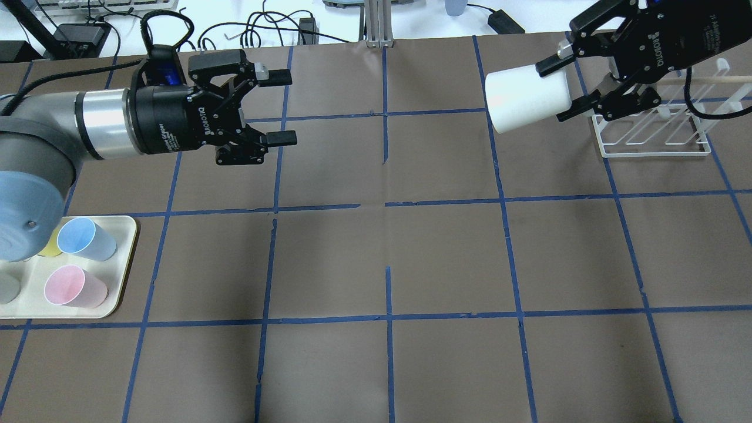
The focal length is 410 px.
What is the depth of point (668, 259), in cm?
80.2
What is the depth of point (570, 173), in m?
0.89
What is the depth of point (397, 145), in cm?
94.5
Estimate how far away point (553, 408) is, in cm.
71.0
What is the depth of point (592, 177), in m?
0.88
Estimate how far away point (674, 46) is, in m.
0.41
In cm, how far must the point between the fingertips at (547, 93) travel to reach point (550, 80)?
2.7
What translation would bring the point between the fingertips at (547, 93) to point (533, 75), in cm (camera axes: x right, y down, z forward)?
-2.2, -1.6, -1.6
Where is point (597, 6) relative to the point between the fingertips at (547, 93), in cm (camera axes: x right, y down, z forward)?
2.4, -7.0, -6.1
